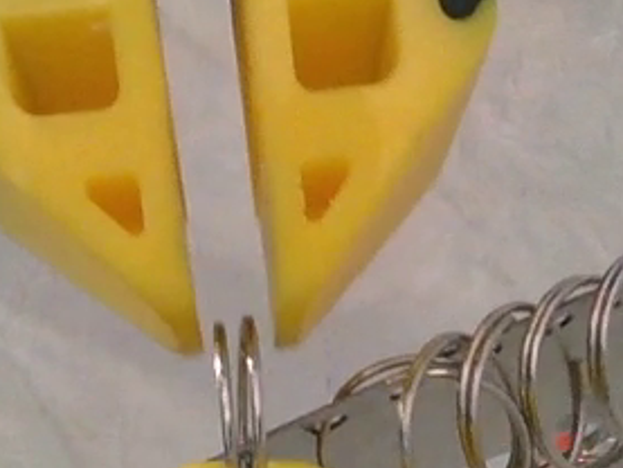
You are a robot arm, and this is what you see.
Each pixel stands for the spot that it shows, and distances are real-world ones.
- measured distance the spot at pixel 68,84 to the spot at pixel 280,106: 2.4 cm
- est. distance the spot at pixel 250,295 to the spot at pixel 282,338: 33.3 cm
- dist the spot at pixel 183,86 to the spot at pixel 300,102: 45.2 cm
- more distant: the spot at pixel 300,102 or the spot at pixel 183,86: the spot at pixel 183,86
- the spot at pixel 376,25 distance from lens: 9.4 cm
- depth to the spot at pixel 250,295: 42.4 cm
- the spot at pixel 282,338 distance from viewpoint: 9.2 cm
